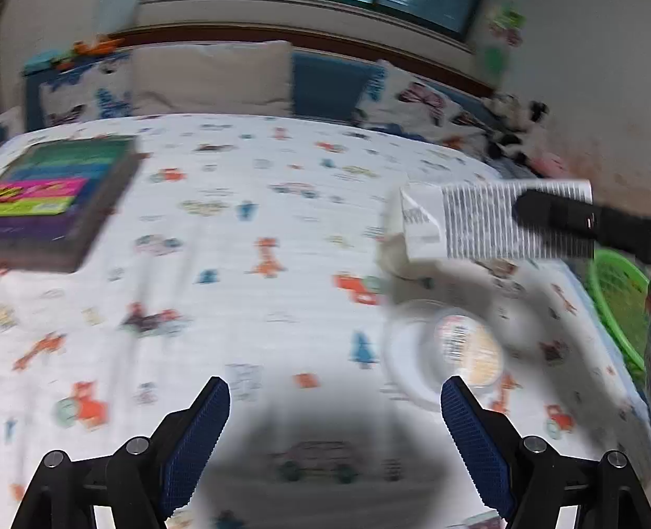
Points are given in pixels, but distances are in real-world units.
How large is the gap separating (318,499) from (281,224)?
0.802 ft

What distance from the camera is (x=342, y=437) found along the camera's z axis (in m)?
0.179

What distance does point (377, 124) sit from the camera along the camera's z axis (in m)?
1.144

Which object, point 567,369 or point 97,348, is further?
point 567,369

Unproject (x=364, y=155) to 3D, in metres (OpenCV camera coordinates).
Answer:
(0.060, -0.171, 0.483)

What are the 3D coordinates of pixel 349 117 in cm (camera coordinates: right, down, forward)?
(9.5, -59.5, 120.9)

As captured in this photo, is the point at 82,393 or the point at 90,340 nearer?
the point at 82,393

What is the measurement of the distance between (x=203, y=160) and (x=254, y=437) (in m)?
0.338

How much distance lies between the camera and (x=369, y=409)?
0.645ft

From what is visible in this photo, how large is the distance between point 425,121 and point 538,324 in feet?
3.524

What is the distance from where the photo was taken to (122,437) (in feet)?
0.472

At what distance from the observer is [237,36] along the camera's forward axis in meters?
1.155

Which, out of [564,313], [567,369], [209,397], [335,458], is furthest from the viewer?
[564,313]

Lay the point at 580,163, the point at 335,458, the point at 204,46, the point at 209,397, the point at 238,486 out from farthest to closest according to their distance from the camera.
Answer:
the point at 580,163, the point at 204,46, the point at 335,458, the point at 238,486, the point at 209,397

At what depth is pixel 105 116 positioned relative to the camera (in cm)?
89.0

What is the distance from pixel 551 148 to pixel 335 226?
1385mm

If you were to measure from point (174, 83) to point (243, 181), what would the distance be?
862 mm

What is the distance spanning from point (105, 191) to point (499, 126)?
62.40 inches

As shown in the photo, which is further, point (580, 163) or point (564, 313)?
point (580, 163)

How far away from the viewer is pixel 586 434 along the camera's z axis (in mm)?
201

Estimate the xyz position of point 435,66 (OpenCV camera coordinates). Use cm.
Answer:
(55.0, -103.7, 137.0)

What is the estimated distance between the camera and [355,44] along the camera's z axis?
126.5 cm

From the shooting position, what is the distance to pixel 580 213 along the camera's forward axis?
0.366ft
